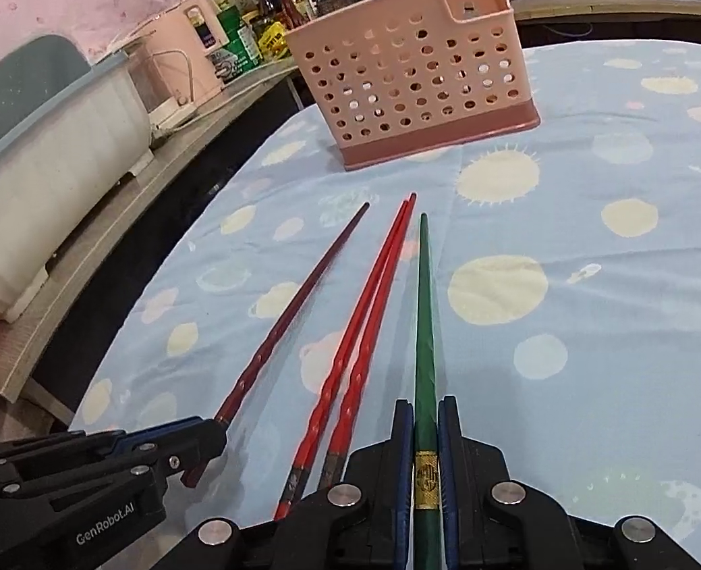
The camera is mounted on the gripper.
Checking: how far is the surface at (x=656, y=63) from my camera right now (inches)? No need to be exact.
13

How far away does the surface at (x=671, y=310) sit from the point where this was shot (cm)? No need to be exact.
15

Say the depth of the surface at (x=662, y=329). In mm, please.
148

